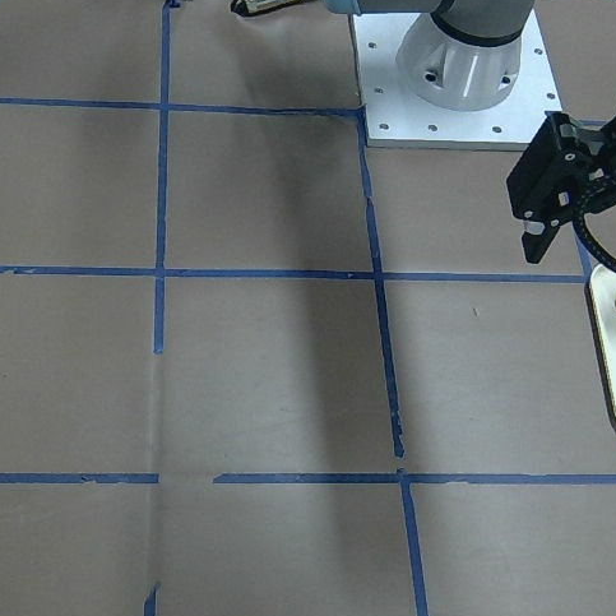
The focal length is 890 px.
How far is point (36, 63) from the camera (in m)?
1.118
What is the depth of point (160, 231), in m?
0.997
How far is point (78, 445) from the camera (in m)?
0.866
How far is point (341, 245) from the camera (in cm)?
100.0
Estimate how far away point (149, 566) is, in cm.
81.0
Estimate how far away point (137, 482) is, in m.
0.852
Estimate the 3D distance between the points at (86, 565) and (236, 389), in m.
0.230
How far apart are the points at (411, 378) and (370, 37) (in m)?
0.490
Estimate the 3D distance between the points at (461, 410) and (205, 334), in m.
0.273
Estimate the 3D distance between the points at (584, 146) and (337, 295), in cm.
50.0
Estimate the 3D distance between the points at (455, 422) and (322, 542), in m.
0.191
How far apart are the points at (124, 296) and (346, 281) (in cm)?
24.4
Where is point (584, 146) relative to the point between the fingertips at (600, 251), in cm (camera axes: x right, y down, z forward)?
-4.4, -4.7, -8.5
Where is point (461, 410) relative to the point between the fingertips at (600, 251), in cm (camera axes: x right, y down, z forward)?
0.3, 12.4, 34.5
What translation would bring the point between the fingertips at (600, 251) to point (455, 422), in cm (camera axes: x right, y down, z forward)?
-0.3, 13.7, 34.0
